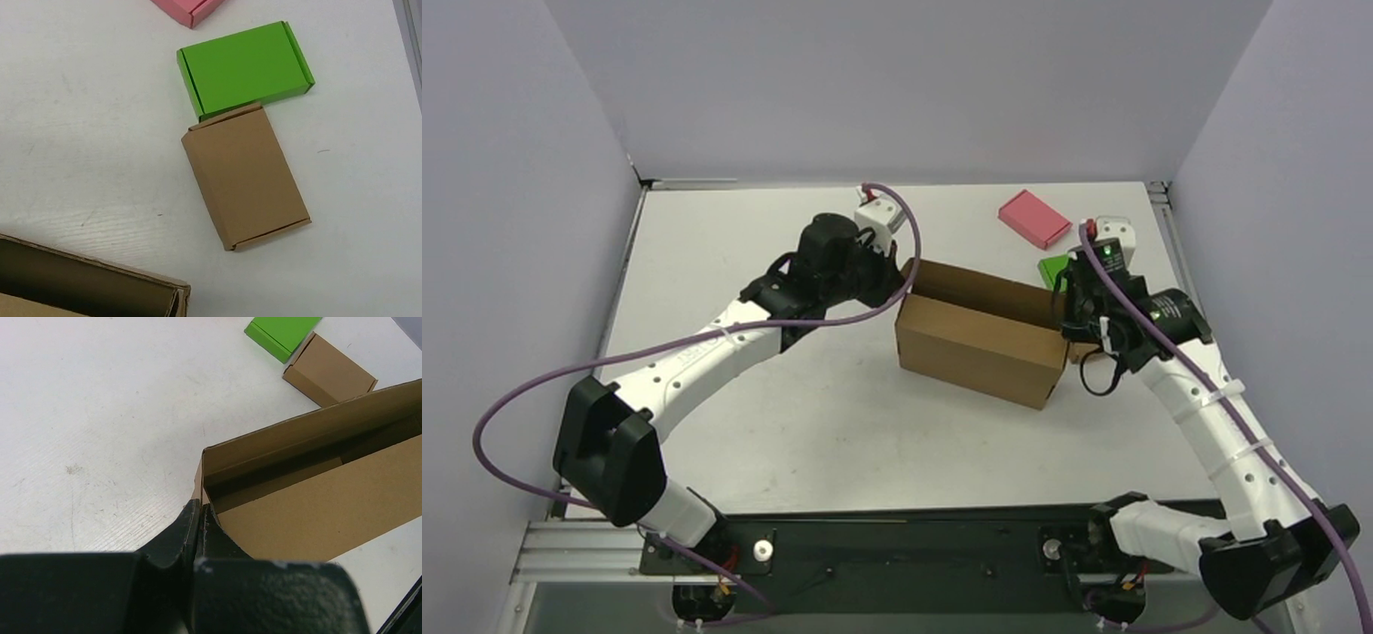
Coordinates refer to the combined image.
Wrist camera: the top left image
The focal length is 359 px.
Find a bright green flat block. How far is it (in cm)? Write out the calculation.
Location: (243, 66)
Edge pixels: (185, 86), (302, 54)
Size in pixels = sqrt((302 - 185)**2 + (86 - 54)**2) = 121 px
True size ~ 12.8 cm
Depth = focal length * true size / size in pixels = 359 * 12.8 / 121 = 38.0 cm
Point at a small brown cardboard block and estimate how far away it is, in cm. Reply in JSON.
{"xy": [246, 177], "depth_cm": 34.8}
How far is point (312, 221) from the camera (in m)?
0.369
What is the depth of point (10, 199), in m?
0.368
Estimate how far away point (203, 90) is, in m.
0.367
